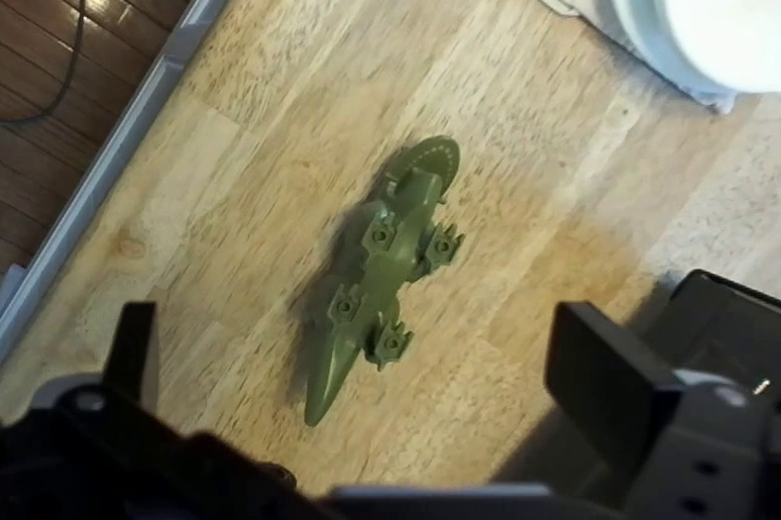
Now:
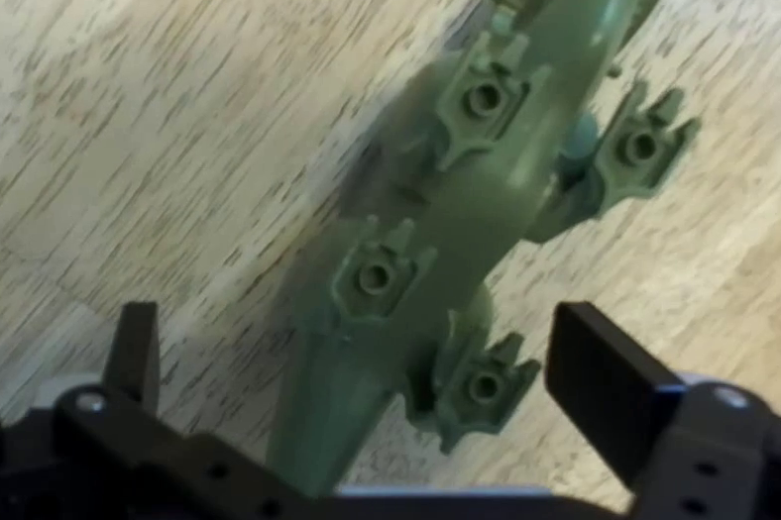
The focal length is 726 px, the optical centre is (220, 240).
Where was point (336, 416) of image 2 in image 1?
[336, 360]
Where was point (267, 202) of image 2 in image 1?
[297, 266]
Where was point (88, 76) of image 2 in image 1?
[213, 223]
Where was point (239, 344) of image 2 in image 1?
[290, 330]
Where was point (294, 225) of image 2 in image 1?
[310, 274]
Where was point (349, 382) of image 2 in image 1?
[340, 347]
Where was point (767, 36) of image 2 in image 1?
[528, 158]
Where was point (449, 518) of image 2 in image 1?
on the gripper
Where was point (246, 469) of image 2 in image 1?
on the gripper
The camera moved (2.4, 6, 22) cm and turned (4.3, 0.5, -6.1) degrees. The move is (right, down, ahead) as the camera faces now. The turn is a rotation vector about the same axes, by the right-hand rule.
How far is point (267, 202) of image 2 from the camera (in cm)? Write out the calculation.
Same point in image 1: (297, 266)
Lens distortion: small
Corrected for the turn = (297, 266) rotated by (-4.3, -0.5, 6.1) degrees = (285, 328)
Disparity in y = 328 - 202 = 126 px
Pixels from centre = 328 - 240 = 88 px
Depth = (focal length * move down - pixels from centre * move ahead) / disparity = (726 * 6 - 88 * 22) / 126 = (4356 - 1936) / 126 = 2420 / 126 = 19.2 cm
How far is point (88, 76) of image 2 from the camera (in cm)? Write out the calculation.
Same point in image 1: (213, 223)
Lens distortion: small
Corrected for the turn = (213, 223) rotated by (-4.3, -0.5, 6.1) degrees = (206, 276)
Disparity in y = 276 - 76 = 200 px
Pixels from centre = 276 - 240 = 36 px
Depth = (focal length * move down - pixels from centre * move ahead) / disparity = (726 * 6 - 36 * 22) / 200 = (4356 - 792) / 200 = 3564 / 200 = 17.8 cm
